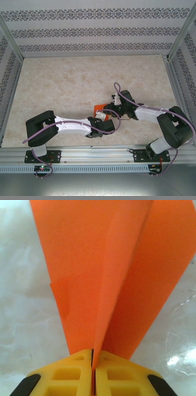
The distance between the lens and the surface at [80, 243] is 10 centimetres.
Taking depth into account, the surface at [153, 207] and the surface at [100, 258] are 4 centimetres apart.
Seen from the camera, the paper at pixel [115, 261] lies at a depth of 10 centimetres.
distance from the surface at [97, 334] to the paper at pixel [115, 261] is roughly 5 centimetres
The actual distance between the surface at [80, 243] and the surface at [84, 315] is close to 5 centimetres.
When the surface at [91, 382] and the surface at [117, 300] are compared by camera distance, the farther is the surface at [117, 300].
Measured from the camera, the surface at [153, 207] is 10 centimetres away.
